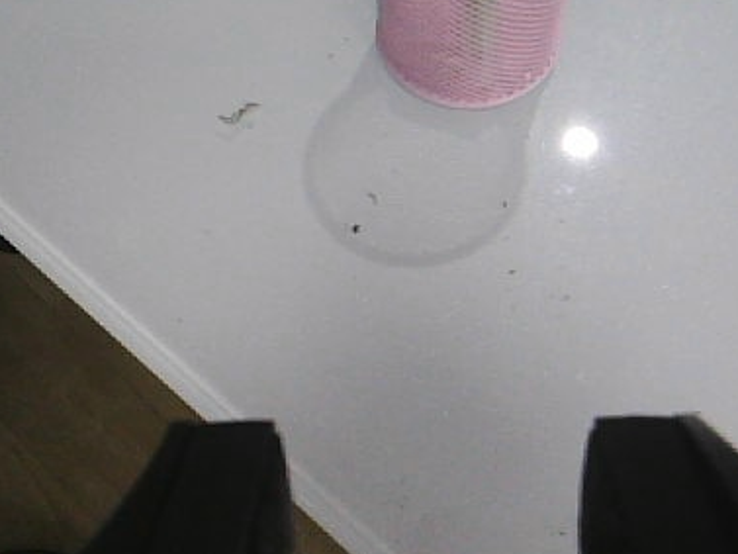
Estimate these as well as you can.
spatial distance the point at (175, 18) to the point at (71, 525) (inches): 33.1
the point at (71, 525) depth estimate (inches): 44.5
range to the point at (314, 316) (inches): 14.7
depth of the point at (513, 204) (inches): 15.3
distance camera to the point at (175, 18) (inches): 17.1
depth of the point at (327, 67) (inches): 16.5
the point at (237, 81) distance from lens (inches): 16.5
camera-to-point at (650, 106) distance (inches): 16.0
